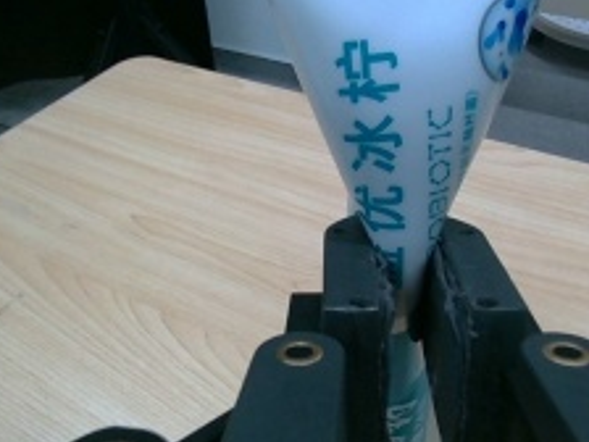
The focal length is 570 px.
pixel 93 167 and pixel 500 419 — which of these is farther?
pixel 93 167

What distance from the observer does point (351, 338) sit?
0.076 m

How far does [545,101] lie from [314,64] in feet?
5.508

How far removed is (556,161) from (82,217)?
1.065ft

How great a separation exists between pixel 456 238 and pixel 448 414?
0.028 m

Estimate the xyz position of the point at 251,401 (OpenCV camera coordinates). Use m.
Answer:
(-0.005, 0.020, 0.063)

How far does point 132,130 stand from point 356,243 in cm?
39.8

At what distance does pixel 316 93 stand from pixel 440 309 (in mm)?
37

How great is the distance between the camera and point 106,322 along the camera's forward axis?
316 millimetres

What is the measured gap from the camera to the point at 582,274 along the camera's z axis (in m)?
0.313

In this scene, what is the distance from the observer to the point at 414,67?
66mm

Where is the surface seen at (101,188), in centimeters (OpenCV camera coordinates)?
(-13.1, -2.3, 40.6)

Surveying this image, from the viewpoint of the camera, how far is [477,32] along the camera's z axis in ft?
0.209

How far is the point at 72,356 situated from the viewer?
0.992 feet

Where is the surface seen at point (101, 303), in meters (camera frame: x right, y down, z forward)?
(-0.105, 0.046, 0.326)

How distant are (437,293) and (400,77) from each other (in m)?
0.035

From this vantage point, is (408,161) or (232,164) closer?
(408,161)

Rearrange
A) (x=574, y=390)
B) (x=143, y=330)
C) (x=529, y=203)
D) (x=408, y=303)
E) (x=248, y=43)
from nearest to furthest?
(x=574, y=390)
(x=408, y=303)
(x=143, y=330)
(x=529, y=203)
(x=248, y=43)

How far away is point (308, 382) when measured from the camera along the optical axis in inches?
2.57

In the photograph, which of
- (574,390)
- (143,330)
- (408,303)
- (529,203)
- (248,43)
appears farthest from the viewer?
(248,43)

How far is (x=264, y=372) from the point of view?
6.7 cm

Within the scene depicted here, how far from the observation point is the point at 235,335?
0.303m

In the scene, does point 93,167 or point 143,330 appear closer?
point 143,330
